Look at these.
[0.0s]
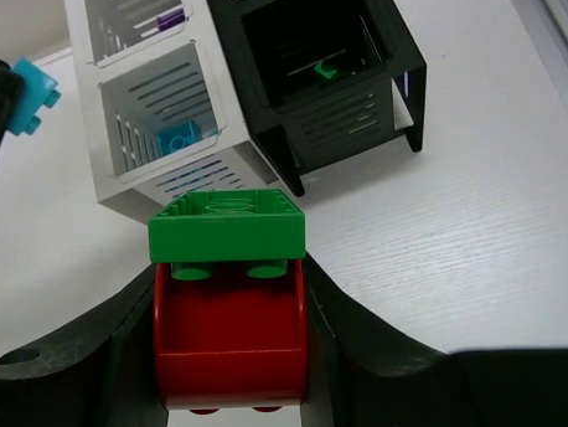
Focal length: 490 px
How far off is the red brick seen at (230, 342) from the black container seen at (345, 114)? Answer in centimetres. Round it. The black container seen at (345, 114) and the red brick seen at (230, 342) are 24 centimetres apart.
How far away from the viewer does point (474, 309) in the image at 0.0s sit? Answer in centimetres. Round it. The camera is separated from point (474, 309) in the image at 0.0s by 36 centimetres.
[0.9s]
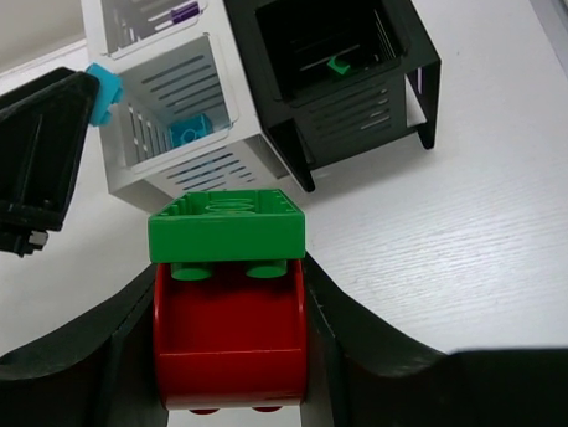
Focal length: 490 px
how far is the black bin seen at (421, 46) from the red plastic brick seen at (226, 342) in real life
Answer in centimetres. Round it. The 3D distance between the red plastic brick seen at (226, 342) and the black bin seen at (421, 46) comes to 23 centimetres.
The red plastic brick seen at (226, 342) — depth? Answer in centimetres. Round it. The red plastic brick seen at (226, 342) lies at roughly 10 centimetres from the camera.
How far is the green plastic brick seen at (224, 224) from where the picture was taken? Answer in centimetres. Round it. The green plastic brick seen at (224, 224) is at a depth of 10 centimetres.
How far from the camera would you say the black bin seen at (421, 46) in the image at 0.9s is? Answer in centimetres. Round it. The depth of the black bin seen at (421, 46) in the image at 0.9s is 28 centimetres.
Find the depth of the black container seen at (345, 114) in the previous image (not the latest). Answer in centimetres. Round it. The distance from the camera to the black container seen at (345, 114) in the previous image (not the latest) is 32 centimetres.
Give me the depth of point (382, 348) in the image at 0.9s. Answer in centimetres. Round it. The camera sees point (382, 348) in the image at 0.9s at a depth of 8 centimetres.
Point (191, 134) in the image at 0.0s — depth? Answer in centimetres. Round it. The distance between the lens and point (191, 134) in the image at 0.0s is 41 centimetres.
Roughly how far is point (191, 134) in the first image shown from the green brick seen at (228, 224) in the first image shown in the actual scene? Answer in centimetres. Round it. Taking depth into account, point (191, 134) in the first image shown and the green brick seen at (228, 224) in the first image shown are 32 centimetres apart.
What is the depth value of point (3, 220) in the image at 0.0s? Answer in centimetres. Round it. In camera coordinates, point (3, 220) in the image at 0.0s has a depth of 48 centimetres.
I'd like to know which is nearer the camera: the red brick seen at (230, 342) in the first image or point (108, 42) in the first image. In the comparison between the red brick seen at (230, 342) in the first image and point (108, 42) in the first image, the closer to the camera is the red brick seen at (230, 342) in the first image.
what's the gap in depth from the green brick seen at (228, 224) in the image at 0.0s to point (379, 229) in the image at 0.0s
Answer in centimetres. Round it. Relative to the green brick seen at (228, 224) in the image at 0.0s, point (379, 229) in the image at 0.0s is further back by 29 centimetres.
